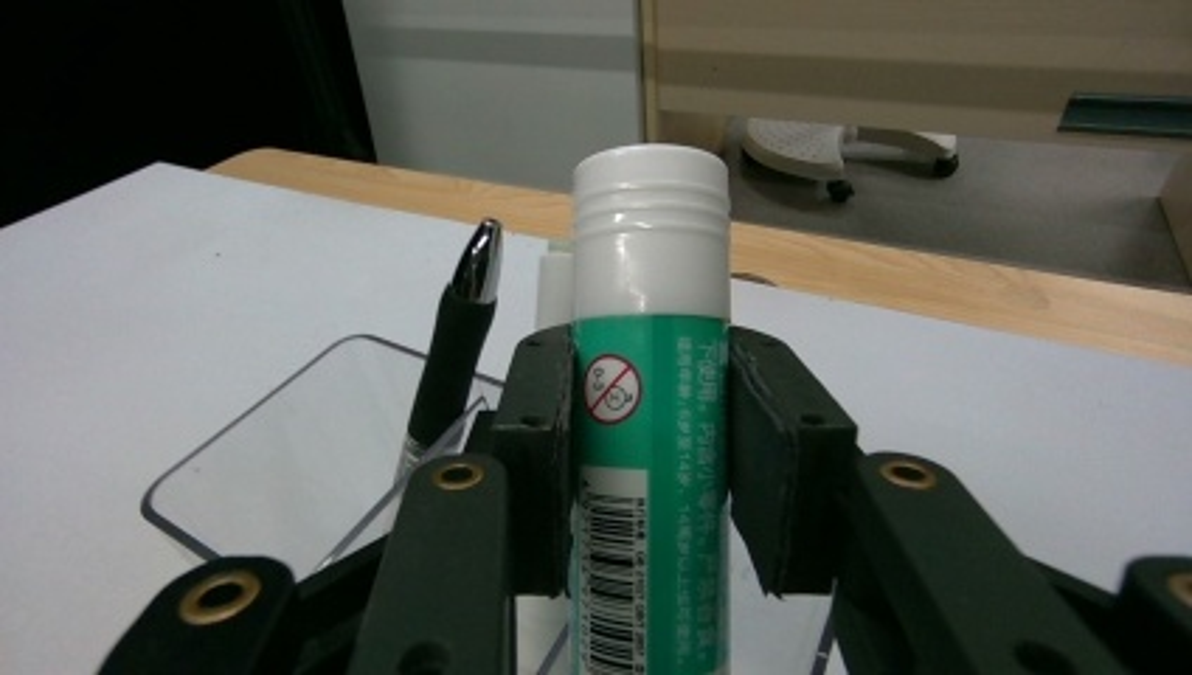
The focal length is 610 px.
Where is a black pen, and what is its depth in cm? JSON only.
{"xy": [470, 293], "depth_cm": 12.5}
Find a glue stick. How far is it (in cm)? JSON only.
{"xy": [650, 189], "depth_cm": 7.8}
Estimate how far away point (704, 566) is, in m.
0.074
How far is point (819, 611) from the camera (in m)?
0.188
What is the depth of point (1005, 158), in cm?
170.3
